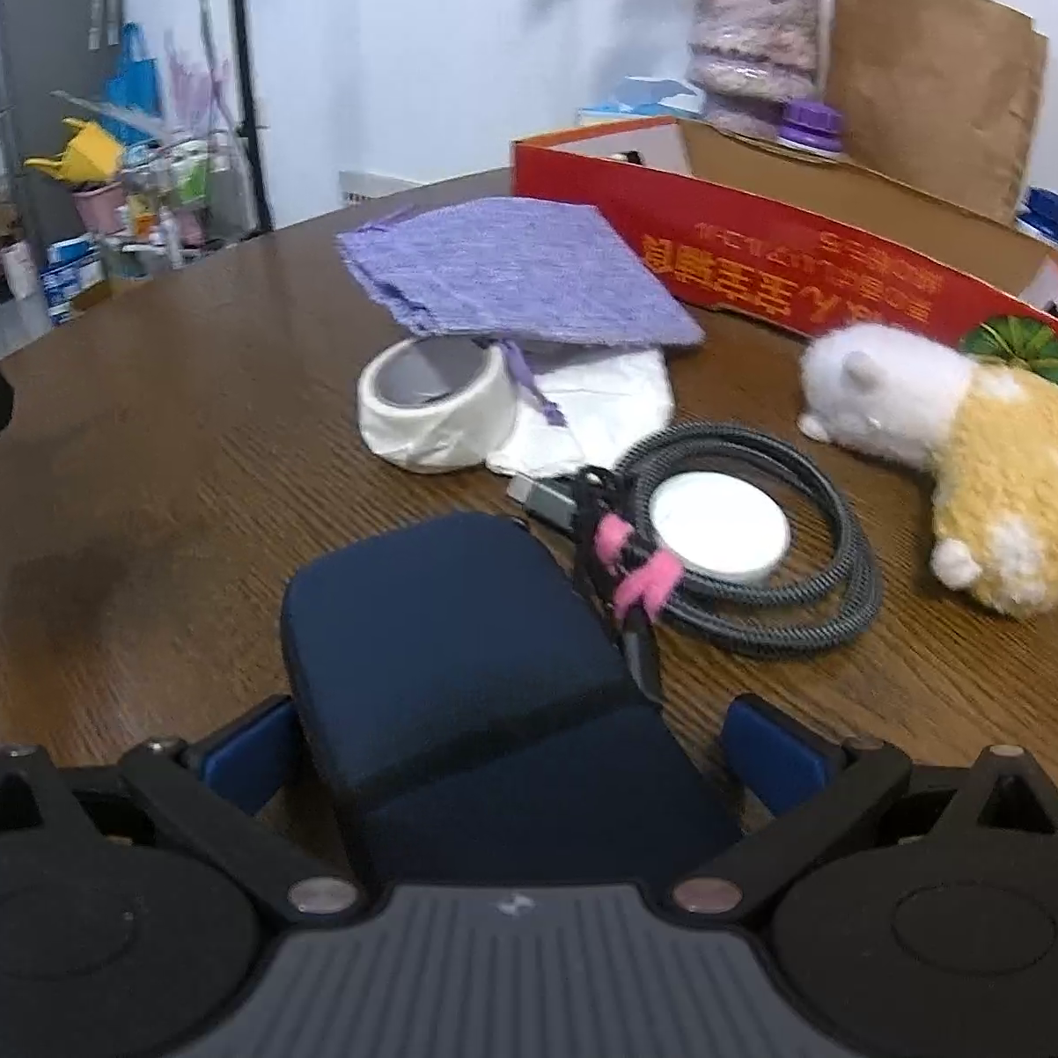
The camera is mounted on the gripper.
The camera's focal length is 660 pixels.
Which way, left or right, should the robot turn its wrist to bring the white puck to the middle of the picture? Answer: Right
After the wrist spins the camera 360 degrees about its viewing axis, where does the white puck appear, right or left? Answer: Right
